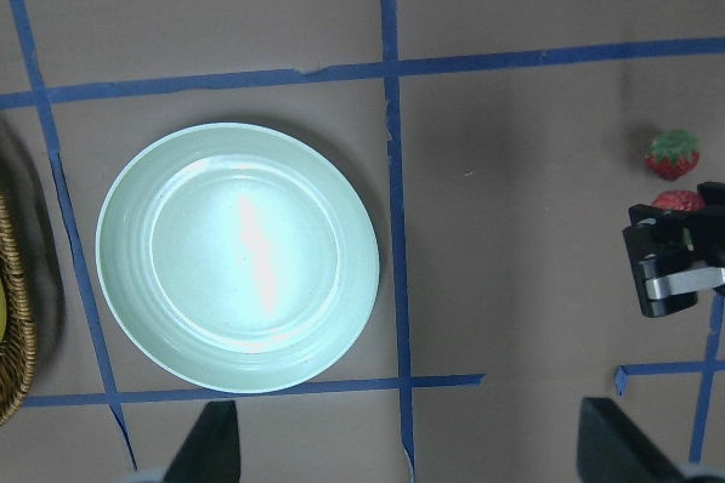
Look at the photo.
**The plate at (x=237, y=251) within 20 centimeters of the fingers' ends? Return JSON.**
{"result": false}

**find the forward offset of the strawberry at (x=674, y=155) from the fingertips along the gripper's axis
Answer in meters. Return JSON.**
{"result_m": 0.227}

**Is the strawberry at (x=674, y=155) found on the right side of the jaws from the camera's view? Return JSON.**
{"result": true}

